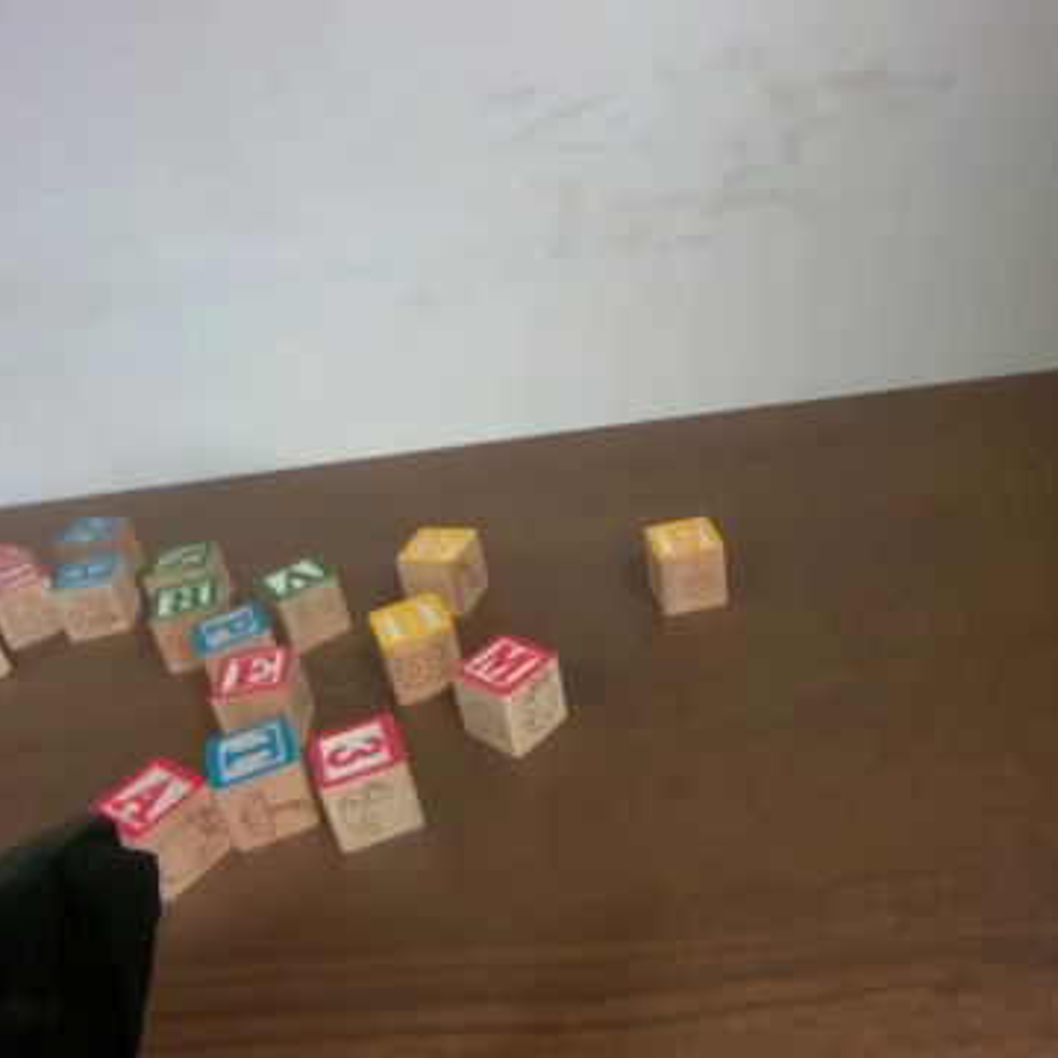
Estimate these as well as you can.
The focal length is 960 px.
<question>is the cube at (263, 789) too wide for a gripper opening of 3 in?
[a] No [b] Yes</question>
<answer>[a]</answer>
<question>From what you can see, is the block at (360, 768) narrow enough to fit between fingers opened to 2.3 in?
[a] No [b] Yes</question>
<answer>[b]</answer>
<question>Keeping the camera still, which direction would the cube at (263, 789) have to move to be centred left-to-right in the image? Choose left or right.
[a] left [b] right</question>
<answer>[b]</answer>
